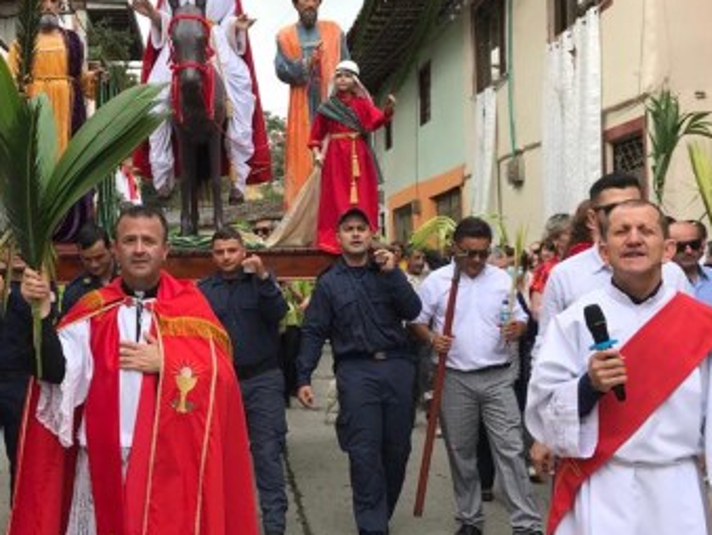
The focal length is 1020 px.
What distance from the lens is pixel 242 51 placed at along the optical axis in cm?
797

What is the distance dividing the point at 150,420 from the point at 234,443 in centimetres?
37

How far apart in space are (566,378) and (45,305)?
71.0 inches

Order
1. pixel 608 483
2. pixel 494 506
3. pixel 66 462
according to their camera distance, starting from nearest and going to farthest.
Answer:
pixel 608 483 < pixel 66 462 < pixel 494 506

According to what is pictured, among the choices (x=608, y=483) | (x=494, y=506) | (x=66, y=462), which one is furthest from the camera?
(x=494, y=506)

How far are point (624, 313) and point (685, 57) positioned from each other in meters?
8.34

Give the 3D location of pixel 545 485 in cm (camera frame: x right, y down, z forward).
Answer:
(139, 162, 775)

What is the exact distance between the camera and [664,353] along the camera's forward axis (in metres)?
3.27

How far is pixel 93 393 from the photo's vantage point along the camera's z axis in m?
3.85

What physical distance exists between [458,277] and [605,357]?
327 cm

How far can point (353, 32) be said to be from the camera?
1869 cm

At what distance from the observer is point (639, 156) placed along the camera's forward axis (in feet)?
38.9

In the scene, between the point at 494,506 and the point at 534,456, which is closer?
the point at 534,456

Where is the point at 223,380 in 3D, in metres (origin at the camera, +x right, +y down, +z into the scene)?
(-0.51, 0.44, 3.93)

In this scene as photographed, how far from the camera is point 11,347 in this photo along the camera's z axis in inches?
227

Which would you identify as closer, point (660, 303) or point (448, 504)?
point (660, 303)

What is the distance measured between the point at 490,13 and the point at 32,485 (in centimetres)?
1487

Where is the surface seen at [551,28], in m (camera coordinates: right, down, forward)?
(2.62, -3.23, 14.15)

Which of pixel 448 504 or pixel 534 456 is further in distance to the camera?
pixel 448 504

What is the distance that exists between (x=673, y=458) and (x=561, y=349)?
0.47 m

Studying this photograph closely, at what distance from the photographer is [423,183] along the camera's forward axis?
2198cm

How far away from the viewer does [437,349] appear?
247 inches

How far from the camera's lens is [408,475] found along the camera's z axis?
815cm
